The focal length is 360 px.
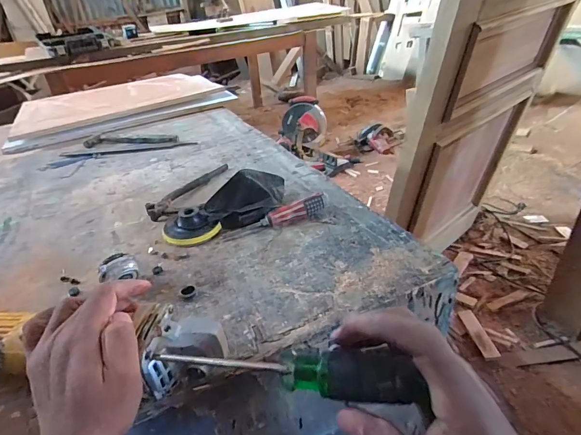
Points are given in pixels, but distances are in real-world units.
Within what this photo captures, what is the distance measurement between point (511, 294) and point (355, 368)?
1.351 metres

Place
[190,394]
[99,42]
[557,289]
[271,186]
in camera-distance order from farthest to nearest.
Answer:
[99,42], [557,289], [271,186], [190,394]

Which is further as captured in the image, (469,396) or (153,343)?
(153,343)

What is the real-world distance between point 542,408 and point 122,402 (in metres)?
1.123

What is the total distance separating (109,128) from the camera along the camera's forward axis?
3.522 ft

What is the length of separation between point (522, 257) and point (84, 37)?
2743 millimetres

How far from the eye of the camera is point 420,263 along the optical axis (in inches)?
18.06

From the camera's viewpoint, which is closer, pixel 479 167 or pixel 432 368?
pixel 432 368

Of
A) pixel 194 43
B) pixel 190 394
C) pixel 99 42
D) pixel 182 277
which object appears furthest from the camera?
pixel 194 43

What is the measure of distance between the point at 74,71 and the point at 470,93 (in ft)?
6.980

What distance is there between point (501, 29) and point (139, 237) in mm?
1005

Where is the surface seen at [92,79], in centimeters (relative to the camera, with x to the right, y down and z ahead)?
(-123.8, -85.7, 222.0)

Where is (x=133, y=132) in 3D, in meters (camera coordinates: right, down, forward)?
(-0.453, -0.245, 1.031)

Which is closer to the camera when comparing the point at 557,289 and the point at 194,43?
the point at 557,289

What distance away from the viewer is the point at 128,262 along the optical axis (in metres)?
0.453

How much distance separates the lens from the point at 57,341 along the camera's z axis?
28.6 centimetres

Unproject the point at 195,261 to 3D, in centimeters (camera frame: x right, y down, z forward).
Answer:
(-13.4, 6.2, 50.8)

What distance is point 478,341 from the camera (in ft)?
3.947

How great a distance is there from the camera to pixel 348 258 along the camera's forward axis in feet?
1.581

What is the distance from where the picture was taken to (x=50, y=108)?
1.380m

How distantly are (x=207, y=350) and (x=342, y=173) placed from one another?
7.705ft

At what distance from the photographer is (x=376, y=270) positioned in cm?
45.8

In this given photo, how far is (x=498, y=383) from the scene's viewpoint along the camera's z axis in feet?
3.466
